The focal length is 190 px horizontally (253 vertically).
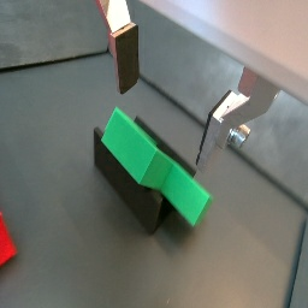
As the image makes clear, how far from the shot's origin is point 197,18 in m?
0.071

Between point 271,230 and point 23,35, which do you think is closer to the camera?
point 271,230

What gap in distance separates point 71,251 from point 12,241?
2.40 inches

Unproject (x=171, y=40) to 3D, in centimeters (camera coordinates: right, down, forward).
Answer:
(5.3, -21.7, 47.0)

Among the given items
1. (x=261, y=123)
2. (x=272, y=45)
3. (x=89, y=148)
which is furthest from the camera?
(x=261, y=123)

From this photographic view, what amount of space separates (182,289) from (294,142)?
289mm

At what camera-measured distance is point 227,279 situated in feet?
0.709

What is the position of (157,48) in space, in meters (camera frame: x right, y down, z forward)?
(0.017, -0.206, 0.483)

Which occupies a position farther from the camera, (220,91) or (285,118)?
(220,91)

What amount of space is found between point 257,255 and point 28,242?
0.897 ft

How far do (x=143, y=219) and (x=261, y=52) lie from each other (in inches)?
7.67

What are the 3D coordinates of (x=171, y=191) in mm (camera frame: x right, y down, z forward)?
(25, 32, 222)

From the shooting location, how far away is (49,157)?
0.274 metres

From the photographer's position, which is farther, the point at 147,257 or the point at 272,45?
the point at 147,257

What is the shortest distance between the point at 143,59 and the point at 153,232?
37.1 centimetres

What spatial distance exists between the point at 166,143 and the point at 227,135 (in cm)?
17.7

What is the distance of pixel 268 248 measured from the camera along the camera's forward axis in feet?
0.830

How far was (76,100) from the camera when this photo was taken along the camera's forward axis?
14.75 inches

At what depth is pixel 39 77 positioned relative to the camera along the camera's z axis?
40.0 cm

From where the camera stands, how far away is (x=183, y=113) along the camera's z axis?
0.426m

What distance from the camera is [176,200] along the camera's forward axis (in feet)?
0.718

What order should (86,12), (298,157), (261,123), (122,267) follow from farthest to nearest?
(86,12), (261,123), (298,157), (122,267)

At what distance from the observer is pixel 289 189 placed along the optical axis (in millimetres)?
325
